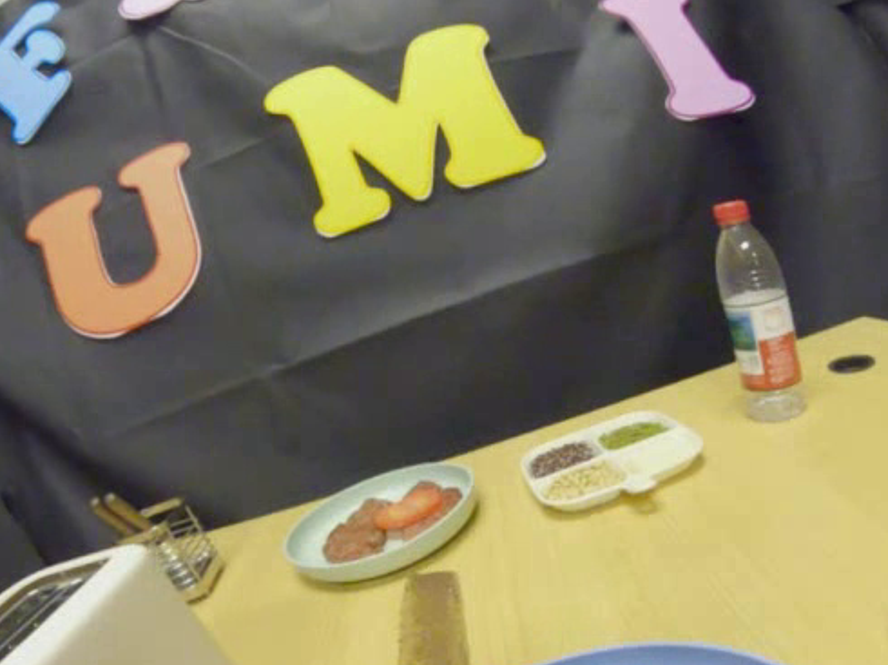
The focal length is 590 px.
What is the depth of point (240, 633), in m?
0.458
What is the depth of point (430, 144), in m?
0.771
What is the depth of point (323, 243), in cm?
79.8
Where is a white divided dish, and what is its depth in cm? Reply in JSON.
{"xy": [658, 455], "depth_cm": 51.7}
